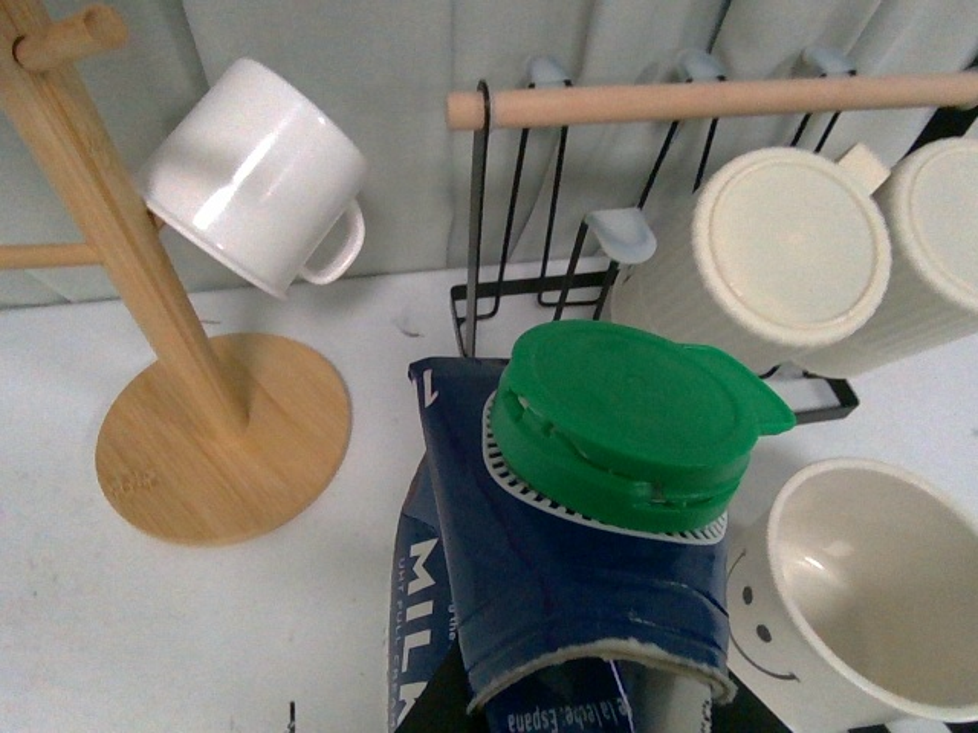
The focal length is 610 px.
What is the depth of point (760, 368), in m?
0.232
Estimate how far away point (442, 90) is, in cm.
27.8
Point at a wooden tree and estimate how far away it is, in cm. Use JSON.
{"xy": [220, 443], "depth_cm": 30.8}
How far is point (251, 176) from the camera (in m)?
0.217
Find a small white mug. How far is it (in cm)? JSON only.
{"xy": [257, 173], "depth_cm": 21.8}
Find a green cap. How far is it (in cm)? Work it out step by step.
Location: (625, 406)
Endpoints: (501, 382), (746, 464)
Size in pixels = √((746 - 501)² + (464 - 382)²) = 258 px
Physical size ≈ 3.0 cm
Depth = focal length × physical size / size in pixels = 610 × 3.0 / 258 = 7.1 cm
